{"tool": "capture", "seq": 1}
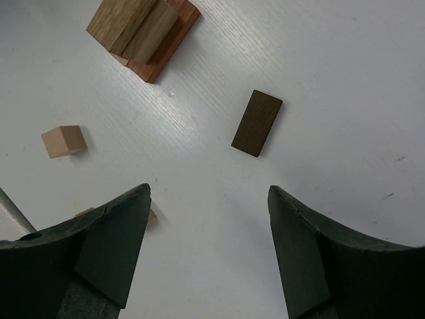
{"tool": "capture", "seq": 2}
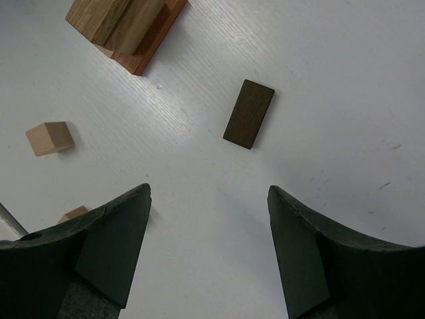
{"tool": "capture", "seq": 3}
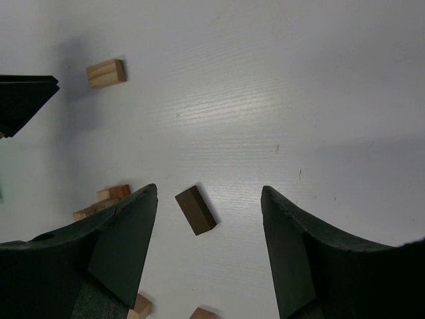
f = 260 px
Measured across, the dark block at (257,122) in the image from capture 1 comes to three centimetres.
